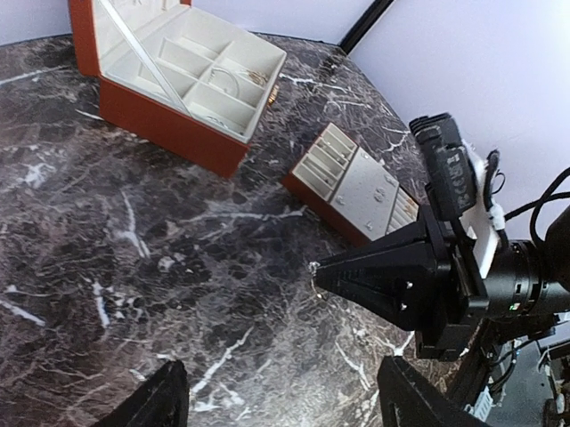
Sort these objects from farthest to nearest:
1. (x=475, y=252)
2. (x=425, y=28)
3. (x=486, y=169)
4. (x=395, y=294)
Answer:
(x=425, y=28), (x=395, y=294), (x=475, y=252), (x=486, y=169)

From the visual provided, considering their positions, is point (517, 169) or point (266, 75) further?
point (517, 169)

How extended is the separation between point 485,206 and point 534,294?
0.299 feet

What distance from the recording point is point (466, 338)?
0.482 ft

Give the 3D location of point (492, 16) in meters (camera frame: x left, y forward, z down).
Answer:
(-0.481, 0.462, -0.442)

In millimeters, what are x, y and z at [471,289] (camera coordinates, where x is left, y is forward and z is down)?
(-108, 143, 42)

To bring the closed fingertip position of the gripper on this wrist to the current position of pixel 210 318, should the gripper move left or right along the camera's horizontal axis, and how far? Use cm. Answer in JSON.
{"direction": "left", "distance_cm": 6.2}

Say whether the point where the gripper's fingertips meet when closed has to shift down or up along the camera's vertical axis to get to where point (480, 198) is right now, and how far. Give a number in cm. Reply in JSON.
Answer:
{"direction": "up", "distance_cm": 6.2}

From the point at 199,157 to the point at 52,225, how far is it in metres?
0.17

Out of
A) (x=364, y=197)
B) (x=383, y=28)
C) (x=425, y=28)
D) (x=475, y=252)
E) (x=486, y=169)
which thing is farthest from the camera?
(x=383, y=28)

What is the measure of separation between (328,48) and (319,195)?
1.622ft

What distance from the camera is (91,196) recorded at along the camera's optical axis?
0.25 meters

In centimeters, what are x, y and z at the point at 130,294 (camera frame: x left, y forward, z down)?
(12.4, 23.3, 6.7)

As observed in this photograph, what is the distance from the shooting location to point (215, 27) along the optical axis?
40.4cm

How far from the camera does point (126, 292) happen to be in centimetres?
23.2

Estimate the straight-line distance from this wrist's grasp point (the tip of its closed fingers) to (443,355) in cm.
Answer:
12.8

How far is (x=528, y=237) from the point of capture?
55.2 cm

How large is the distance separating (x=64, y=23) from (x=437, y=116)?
507mm

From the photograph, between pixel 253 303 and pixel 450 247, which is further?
pixel 253 303

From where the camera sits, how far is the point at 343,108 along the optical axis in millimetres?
542

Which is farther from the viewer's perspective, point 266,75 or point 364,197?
point 266,75

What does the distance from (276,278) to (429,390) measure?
24.5cm

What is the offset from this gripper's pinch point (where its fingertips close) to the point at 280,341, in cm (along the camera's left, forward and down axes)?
(-0.1, 18.4, 6.7)

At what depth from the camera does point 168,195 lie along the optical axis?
29.3cm

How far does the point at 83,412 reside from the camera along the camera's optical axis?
16.7cm

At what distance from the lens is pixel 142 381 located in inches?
8.00

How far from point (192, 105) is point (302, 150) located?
16.2 centimetres
